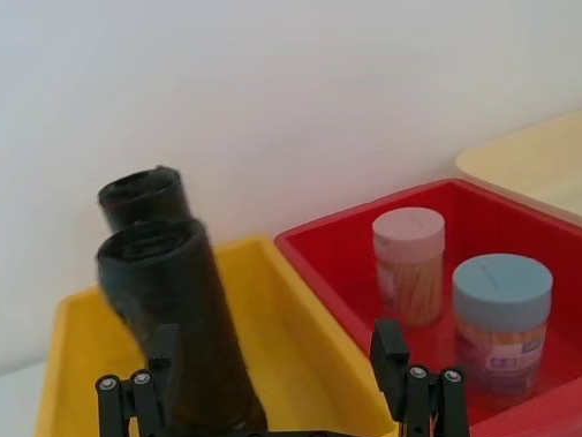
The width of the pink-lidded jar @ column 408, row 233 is two inches.
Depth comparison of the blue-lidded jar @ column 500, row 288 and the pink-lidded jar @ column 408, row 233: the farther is the pink-lidded jar.
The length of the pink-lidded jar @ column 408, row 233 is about four inches.
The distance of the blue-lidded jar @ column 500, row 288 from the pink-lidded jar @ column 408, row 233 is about four inches.
